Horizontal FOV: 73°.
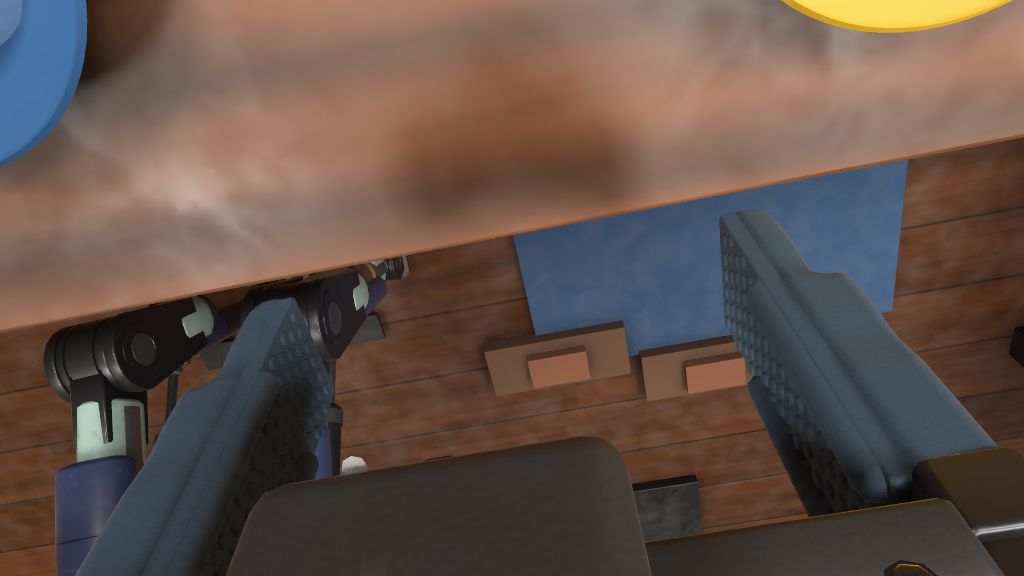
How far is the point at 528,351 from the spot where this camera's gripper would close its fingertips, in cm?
101.2

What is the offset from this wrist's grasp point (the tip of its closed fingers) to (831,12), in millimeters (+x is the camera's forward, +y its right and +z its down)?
(-11, 68, -63)

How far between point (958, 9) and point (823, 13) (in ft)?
0.097

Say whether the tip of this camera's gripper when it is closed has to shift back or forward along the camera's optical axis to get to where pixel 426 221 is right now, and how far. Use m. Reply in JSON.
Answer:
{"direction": "forward", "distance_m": 0.041}

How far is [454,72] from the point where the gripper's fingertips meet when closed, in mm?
65

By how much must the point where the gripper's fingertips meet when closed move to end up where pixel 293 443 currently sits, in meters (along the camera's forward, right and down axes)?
(-0.017, -0.045, 0.027)

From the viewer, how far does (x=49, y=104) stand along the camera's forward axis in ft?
0.506

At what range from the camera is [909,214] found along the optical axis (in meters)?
1.083

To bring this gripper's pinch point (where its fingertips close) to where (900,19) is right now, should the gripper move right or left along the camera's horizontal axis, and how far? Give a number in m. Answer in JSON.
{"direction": "right", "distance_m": 0.083}

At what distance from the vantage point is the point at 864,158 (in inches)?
7.56

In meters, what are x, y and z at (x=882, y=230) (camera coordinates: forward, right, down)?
(1.083, 0.582, -0.090)

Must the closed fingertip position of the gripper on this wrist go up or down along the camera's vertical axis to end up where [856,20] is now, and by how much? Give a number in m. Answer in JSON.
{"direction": "up", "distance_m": 0.062}

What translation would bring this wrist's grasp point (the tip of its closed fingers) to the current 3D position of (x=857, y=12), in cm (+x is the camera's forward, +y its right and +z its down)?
(-1.1, 7.4, -6.4)

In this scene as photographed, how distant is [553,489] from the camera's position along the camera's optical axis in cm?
5.1

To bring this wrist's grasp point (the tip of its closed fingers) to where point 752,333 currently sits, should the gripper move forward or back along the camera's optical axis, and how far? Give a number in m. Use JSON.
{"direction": "back", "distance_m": 0.022}

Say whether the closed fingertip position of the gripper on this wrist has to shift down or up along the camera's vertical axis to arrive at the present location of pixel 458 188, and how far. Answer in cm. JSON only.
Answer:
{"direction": "up", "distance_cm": 3.3}

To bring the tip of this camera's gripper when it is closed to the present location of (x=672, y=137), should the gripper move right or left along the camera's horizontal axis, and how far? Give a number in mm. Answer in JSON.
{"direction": "right", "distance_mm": 43}

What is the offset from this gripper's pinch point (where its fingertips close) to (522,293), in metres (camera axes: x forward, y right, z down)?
(0.987, 0.017, 0.005)
